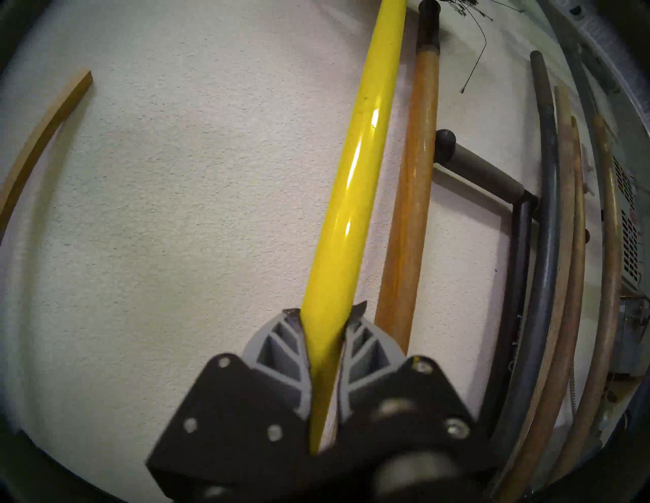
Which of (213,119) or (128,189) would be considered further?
(213,119)

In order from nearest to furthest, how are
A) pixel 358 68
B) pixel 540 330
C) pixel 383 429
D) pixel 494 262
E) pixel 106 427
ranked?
1. pixel 383 429
2. pixel 106 427
3. pixel 540 330
4. pixel 358 68
5. pixel 494 262

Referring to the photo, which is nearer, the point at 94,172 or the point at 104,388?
the point at 104,388

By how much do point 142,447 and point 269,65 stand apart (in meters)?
0.472

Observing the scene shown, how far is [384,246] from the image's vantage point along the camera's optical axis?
304 millimetres

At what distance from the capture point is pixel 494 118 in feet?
1.270

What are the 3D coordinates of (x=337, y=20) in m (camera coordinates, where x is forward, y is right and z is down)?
(0.327, 0.025, -0.346)

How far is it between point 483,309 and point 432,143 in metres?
0.245

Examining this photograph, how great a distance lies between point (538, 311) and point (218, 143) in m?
0.428

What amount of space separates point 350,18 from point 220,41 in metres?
0.206

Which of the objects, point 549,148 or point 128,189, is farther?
point 549,148

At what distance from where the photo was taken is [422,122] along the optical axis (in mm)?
266

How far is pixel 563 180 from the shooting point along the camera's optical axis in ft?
1.032

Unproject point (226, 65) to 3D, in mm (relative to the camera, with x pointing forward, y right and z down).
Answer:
(276, -118, -225)

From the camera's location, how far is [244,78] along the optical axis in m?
0.281

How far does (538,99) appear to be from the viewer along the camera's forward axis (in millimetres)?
394

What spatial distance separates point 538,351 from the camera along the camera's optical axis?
244 mm

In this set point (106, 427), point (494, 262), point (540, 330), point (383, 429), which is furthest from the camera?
point (494, 262)

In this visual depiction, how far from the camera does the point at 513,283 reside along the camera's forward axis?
307 millimetres

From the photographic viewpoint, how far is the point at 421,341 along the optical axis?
0.302 metres

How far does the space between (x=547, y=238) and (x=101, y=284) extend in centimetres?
53.6

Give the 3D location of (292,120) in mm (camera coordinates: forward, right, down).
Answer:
(291, -35, -154)

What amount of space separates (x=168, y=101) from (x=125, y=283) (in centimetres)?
20.8
